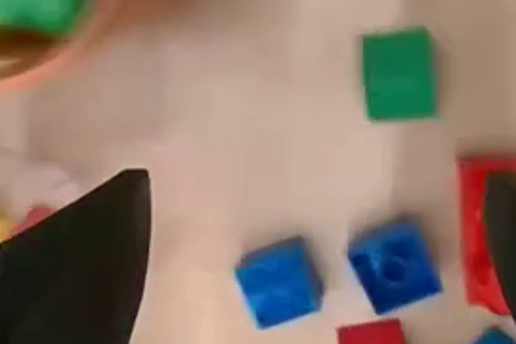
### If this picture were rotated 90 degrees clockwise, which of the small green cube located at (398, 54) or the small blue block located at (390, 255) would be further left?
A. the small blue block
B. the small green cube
A

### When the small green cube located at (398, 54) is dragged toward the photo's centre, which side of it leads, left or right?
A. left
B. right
A

